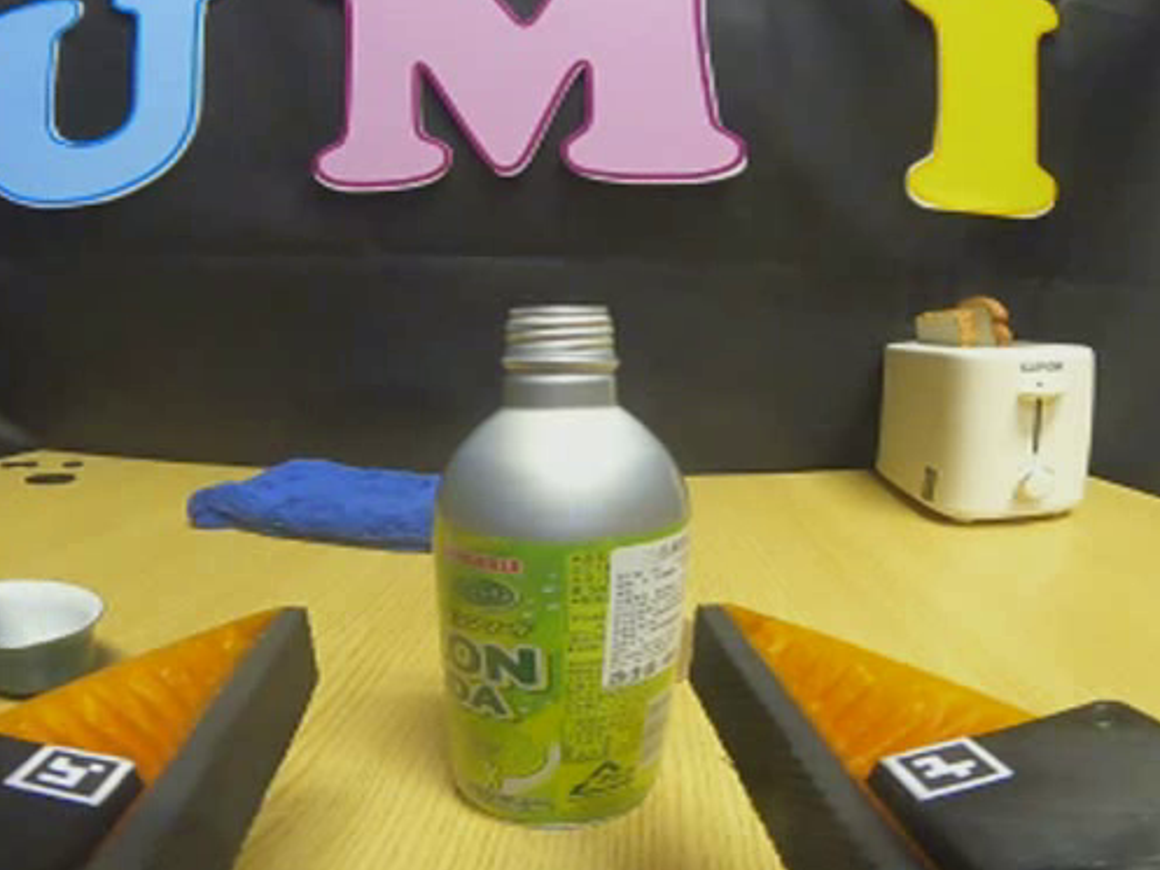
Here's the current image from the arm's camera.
width across the bottle: 6.3cm
shallower of the blue towel and the bottle: the bottle
